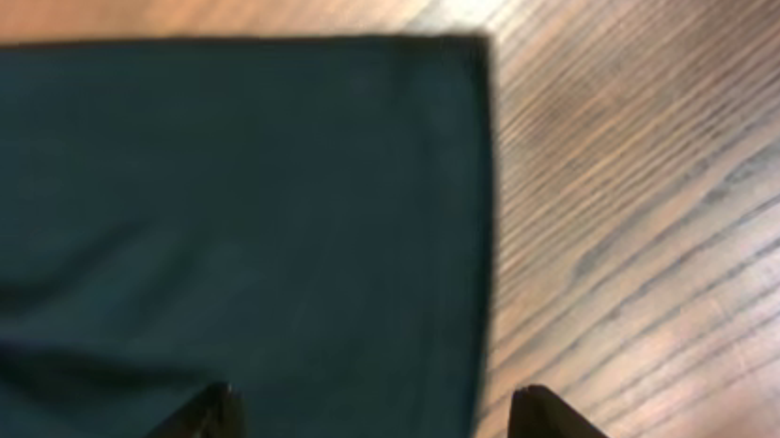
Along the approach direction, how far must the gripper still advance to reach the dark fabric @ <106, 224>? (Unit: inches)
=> Approx. 6.5 in.
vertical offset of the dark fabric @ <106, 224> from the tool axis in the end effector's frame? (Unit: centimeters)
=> You'd move 5.2 cm down.
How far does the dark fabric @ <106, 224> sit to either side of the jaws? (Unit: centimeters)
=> About 11.9 cm to the left, I think.
